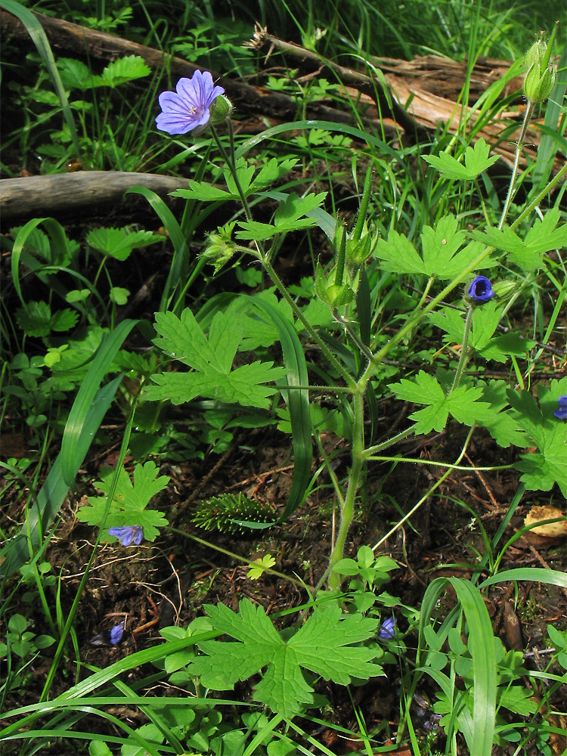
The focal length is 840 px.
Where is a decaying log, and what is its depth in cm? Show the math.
Position in the image: (425, 89)
Endpoints: (252, 37), (538, 132)
Apparent size = sqrt((538 - 252)^2 + (132 - 37)^2) = 301 px
Real size: about 21.9 cm
Depth = focal length * real size / apparent size = 840 * 21.9 / 301 = 61.1 cm
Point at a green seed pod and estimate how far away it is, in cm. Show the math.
Position in the image: (538, 73)
Endpoints: (537, 102), (539, 38)
Apparent size = sqrt((539 - 537)^2 + (102 - 38)^2) = 64 px
Real size: about 2.6 cm
Depth = focal length * real size / apparent size = 840 * 2.6 / 64 = 34.1 cm
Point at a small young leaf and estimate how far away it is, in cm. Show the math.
Position in the image: (128, 500)
Endpoints: (76, 516), (168, 481)
Apparent size = sqrt((168 - 76)^2 + (516 - 481)^2) = 98 px
Real size: about 4.4 cm
Depth = focal length * real size / apparent size = 840 * 4.4 / 98 = 37.7 cm
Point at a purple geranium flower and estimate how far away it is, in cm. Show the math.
Position in the image: (187, 103)
Endpoints: (162, 130), (212, 79)
Apparent size = sqrt((212 - 162)^2 + (130 - 79)^2) = 71 px
Real size: about 3.0 cm
Depth = focal length * real size / apparent size = 840 * 3.0 / 71 = 35.5 cm
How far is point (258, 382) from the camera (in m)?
0.333
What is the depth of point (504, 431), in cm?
34.2
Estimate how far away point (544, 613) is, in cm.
37.8
